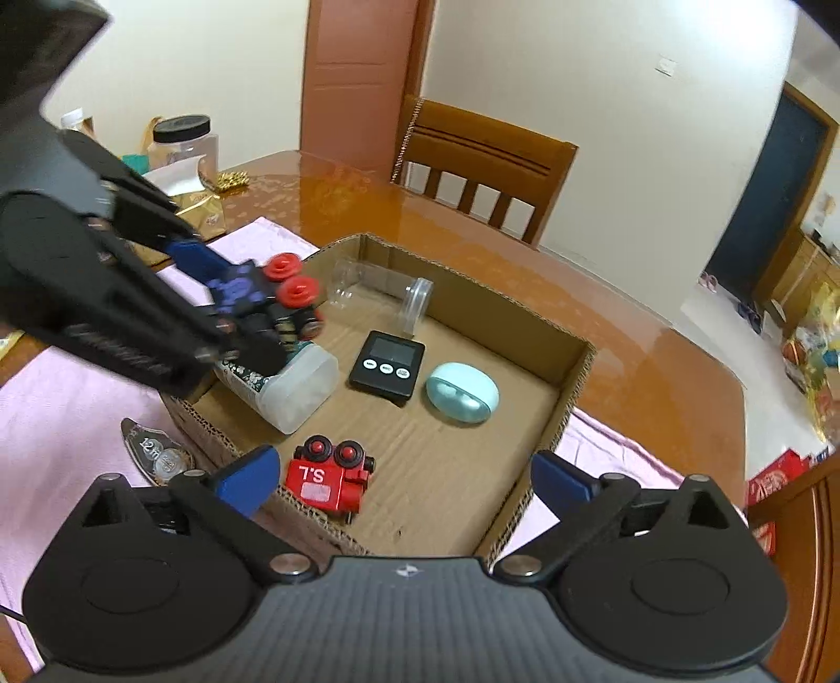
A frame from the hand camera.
In terms of distance to the camera, between the box seen at (450, 487) and the black timer the larger belongs to the black timer.
The true width of the black timer is 2.0 inches.
